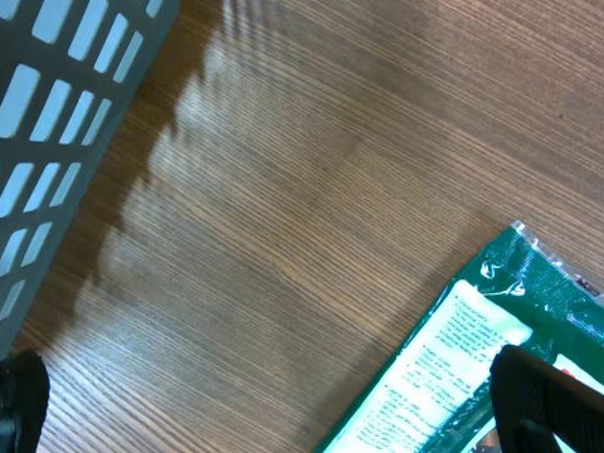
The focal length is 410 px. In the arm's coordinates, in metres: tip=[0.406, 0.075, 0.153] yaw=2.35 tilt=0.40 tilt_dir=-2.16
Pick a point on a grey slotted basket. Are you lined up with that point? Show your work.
Grey slotted basket: at (10, 74)
Going straight down, the gripper lands at: (299, 263)
Gap right in the image ≈ -0.097 m
Gap up in the image ≈ 0.082 m
Image right, in the arm's axes = (cos(yaw), sin(yaw)) = (cos(2.35), sin(2.35)) = (-0.703, 0.711)
Image up, in the arm's axes = (-sin(yaw), cos(yaw)) = (-0.711, -0.703)
Move = gap right × image right + gap up × image up = -0.097 × (-0.703, 0.711) + 0.082 × (-0.711, -0.703) = (0.010, -0.127) m
Goal = tip + move = (0.406, 0.075) + (0.010, -0.127) = (0.416, -0.052) m
Distance to move = √(0.010² + (-0.127)²) = 0.127 m
Lined up (within 0.02 m)? 0.127 ≥ 0.02, so no
